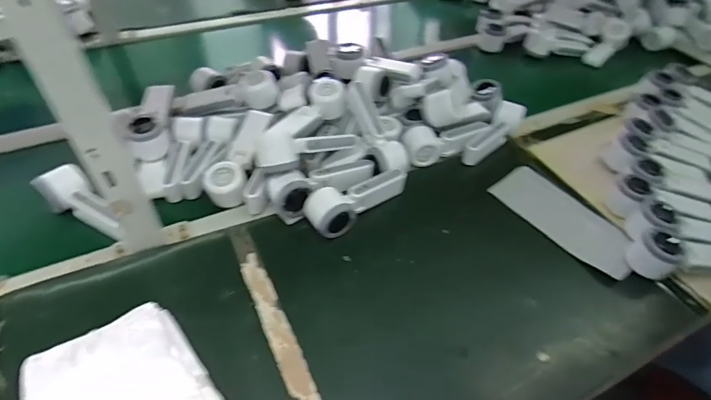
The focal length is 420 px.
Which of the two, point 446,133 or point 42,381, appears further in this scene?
point 446,133

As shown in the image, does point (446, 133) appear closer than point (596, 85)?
Yes

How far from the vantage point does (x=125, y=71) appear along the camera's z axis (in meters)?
1.056

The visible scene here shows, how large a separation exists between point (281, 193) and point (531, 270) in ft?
1.378

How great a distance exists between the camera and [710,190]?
68.9cm

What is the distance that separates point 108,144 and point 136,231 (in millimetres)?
172

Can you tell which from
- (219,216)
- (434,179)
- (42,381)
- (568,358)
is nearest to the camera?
(42,381)

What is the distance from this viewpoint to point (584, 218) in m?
0.654

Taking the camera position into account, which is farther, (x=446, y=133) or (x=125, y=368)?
(x=446, y=133)

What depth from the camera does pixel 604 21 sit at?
3.465 ft

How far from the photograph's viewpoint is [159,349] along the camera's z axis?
0.442 metres

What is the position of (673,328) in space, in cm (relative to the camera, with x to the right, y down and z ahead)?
(41.1, 16.5, 54.0)

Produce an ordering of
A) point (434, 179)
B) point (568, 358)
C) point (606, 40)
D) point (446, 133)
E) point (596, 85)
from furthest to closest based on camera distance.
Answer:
1. point (596, 85)
2. point (606, 40)
3. point (434, 179)
4. point (446, 133)
5. point (568, 358)

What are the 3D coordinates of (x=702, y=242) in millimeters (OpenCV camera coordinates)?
(482, 58, 580)

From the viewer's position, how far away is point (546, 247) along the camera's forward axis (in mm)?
666

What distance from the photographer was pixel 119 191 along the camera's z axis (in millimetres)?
494

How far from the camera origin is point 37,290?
507 mm

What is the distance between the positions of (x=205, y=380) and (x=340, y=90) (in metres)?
0.476

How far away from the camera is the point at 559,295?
631 mm

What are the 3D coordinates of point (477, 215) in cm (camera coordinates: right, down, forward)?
(23.2, 2.9, 79.6)

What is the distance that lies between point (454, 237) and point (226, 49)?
1649 millimetres

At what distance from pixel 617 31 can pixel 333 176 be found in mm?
864

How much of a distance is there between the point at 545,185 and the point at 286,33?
158.4 cm
